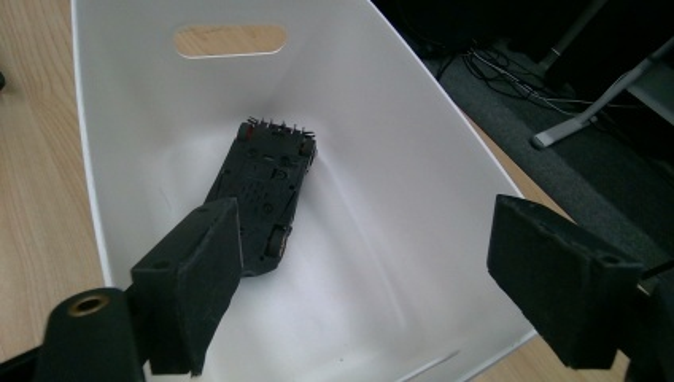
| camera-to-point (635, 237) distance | 132.3 centimetres |
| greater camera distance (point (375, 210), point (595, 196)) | point (595, 196) |
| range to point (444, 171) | 22.5 centimetres |
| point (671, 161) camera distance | 155.2 centimetres |
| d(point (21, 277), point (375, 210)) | 26.0 centimetres |
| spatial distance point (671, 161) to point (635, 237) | 53.1 centimetres |
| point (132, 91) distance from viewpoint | 24.1 centimetres |
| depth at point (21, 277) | 23.0 centimetres |
